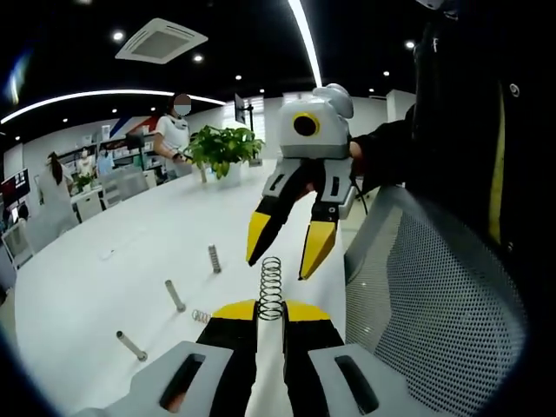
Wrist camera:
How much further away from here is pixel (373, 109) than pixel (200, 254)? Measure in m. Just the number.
3.67

